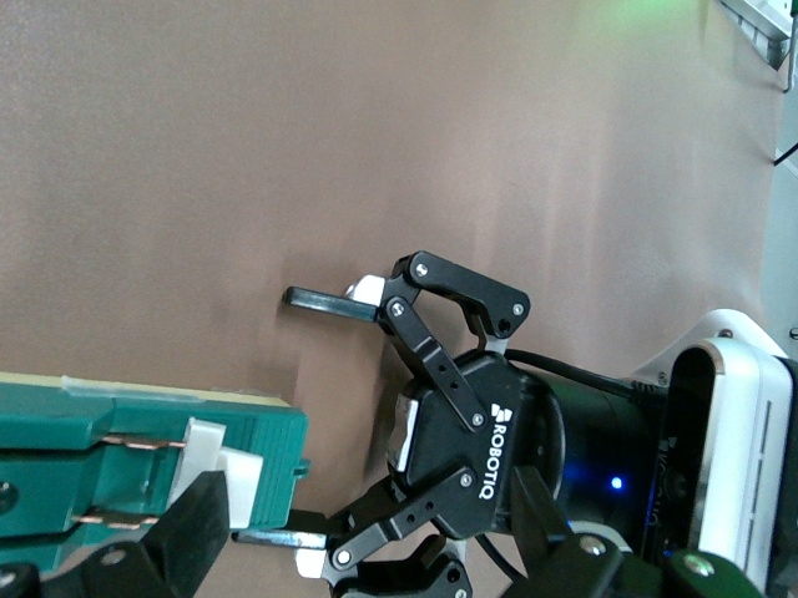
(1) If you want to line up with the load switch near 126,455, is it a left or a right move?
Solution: left
